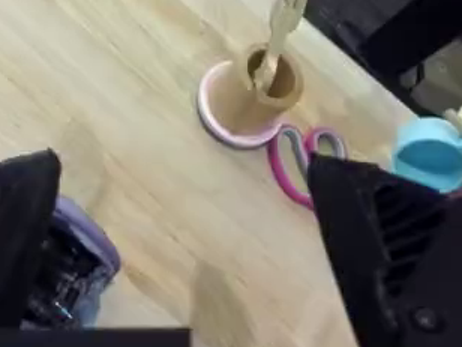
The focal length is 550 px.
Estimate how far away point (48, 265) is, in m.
0.354
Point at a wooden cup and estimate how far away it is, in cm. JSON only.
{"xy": [246, 108], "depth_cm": 42.8}
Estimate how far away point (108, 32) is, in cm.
47.4
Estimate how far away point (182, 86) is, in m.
0.476
